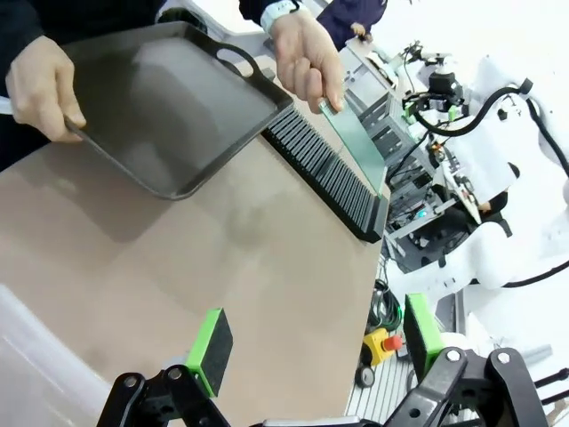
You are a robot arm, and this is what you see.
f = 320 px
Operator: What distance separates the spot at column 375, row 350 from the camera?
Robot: 73.0 cm.
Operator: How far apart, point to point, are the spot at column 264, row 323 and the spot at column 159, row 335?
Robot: 16.2 cm.
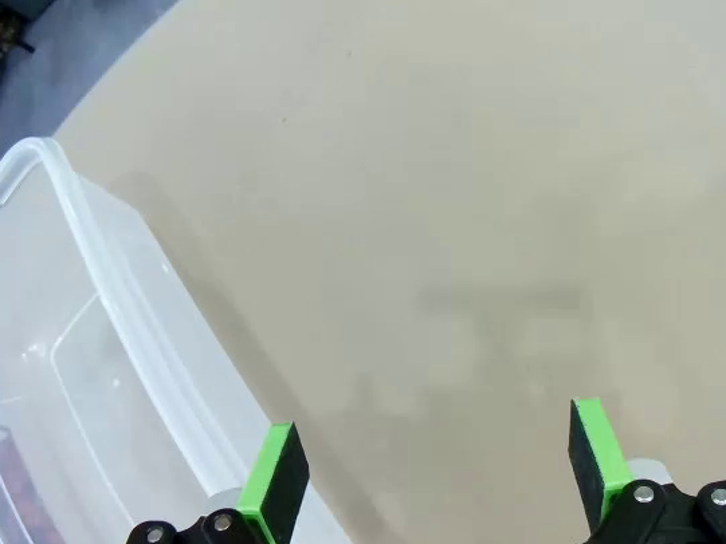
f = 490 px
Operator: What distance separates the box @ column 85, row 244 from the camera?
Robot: 18.8 cm.
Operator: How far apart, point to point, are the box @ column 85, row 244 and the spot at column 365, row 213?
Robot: 14.6 cm.
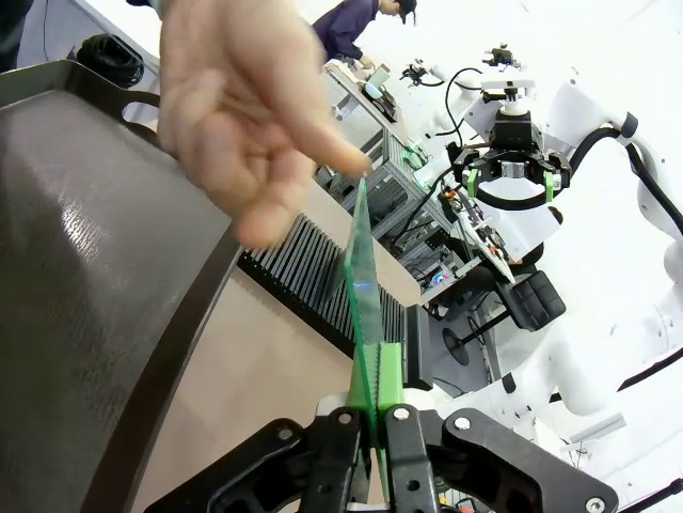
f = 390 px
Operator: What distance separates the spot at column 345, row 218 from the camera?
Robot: 76.9 cm.
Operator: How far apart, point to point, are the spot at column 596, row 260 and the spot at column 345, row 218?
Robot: 313.4 cm.
